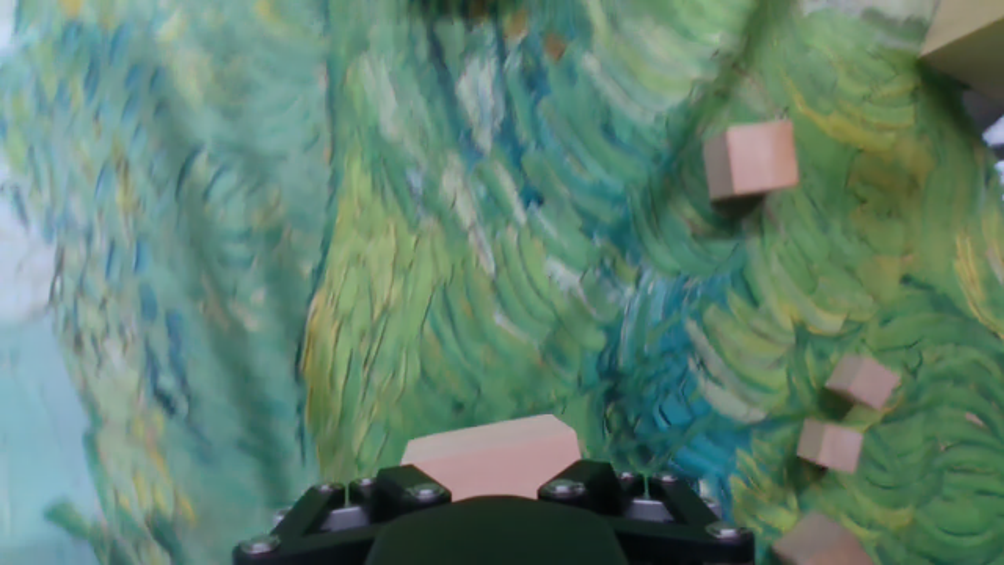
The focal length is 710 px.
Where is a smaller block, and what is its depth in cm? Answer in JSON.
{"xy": [832, 441], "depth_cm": 33.5}
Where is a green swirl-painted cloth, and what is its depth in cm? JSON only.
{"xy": [364, 193], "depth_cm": 33.2}
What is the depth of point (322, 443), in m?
0.325
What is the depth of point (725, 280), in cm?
35.0
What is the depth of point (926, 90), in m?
0.361
